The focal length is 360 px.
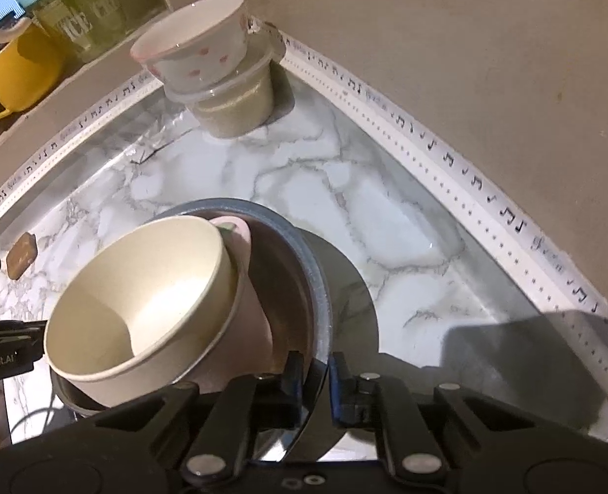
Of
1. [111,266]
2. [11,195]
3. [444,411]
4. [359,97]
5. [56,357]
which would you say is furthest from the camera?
[11,195]

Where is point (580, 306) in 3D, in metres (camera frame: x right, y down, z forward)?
(0.140, 0.028, 0.145)

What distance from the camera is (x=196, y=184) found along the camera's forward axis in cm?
34.2

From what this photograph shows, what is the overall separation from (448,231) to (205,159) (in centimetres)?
24.8

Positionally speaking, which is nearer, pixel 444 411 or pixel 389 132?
pixel 444 411

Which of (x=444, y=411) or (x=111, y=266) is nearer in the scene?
(x=444, y=411)

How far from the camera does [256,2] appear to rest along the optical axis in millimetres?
324

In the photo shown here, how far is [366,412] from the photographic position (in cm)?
9.3

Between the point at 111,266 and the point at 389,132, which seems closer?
the point at 111,266

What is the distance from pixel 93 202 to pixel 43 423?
24.9 cm

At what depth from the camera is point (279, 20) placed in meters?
0.309

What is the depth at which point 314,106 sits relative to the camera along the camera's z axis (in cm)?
32.2

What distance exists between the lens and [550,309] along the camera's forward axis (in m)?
0.154

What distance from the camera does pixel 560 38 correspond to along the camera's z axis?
0.288 feet

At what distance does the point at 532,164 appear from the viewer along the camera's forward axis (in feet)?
0.465

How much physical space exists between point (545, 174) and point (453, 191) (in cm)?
6.8

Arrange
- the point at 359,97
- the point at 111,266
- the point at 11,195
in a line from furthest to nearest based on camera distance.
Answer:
the point at 11,195 > the point at 359,97 > the point at 111,266

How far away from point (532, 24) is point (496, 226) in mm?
114

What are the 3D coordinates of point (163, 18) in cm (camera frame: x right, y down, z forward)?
(-15.8, -25.8, 33.0)

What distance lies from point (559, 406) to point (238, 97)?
359 mm

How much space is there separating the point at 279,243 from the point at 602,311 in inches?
6.55

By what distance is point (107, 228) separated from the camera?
0.346m

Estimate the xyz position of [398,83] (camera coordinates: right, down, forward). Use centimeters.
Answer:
(5.8, -10.3, 20.8)
